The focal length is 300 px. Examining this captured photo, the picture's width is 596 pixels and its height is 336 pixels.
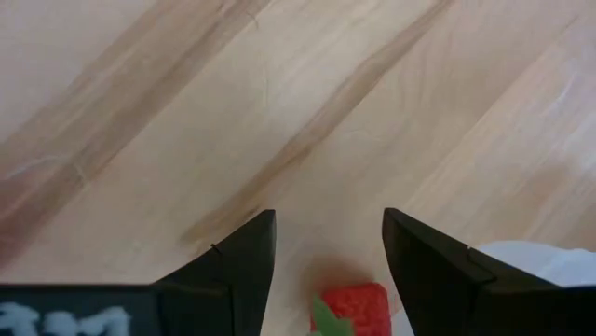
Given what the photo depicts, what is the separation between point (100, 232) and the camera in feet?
0.320

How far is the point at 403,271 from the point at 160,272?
8.2 centimetres

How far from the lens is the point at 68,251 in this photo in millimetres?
96

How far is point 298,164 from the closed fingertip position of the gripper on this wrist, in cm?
2.3

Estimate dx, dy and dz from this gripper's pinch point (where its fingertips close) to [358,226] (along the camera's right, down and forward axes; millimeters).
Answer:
(14, 5, 16)

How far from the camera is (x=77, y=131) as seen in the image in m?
0.090

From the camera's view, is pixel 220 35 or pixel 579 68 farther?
pixel 579 68

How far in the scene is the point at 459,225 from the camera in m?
0.142

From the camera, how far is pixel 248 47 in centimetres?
10.0

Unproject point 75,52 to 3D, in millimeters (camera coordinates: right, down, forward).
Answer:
(-65, -34, 87)

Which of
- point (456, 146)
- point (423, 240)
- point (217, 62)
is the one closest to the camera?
point (423, 240)

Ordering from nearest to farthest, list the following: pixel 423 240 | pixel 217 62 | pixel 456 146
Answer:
pixel 423 240 → pixel 217 62 → pixel 456 146

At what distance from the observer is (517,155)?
0.144 metres

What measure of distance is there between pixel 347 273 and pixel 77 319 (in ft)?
0.354

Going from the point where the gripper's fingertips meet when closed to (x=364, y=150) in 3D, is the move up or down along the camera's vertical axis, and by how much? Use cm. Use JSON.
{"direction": "up", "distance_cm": 2.6}

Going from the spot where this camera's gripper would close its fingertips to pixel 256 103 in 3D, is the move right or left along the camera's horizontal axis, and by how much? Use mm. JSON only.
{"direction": "left", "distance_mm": 25}

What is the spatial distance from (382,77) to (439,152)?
0.140ft

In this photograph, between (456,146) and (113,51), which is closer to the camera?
(113,51)

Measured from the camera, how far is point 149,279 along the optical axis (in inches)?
4.14

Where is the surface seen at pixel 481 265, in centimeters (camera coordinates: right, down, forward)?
(3.9, 2.1, 6.4)

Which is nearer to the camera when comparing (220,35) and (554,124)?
(220,35)

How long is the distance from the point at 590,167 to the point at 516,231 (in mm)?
57

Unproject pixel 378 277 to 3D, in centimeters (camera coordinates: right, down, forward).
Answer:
(3.6, 4.8, 13.4)

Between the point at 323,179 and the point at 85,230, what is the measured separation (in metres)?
0.083

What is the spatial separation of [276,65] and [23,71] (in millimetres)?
73

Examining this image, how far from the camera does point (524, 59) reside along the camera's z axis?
13.4 cm

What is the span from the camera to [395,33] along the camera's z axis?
0.374 ft
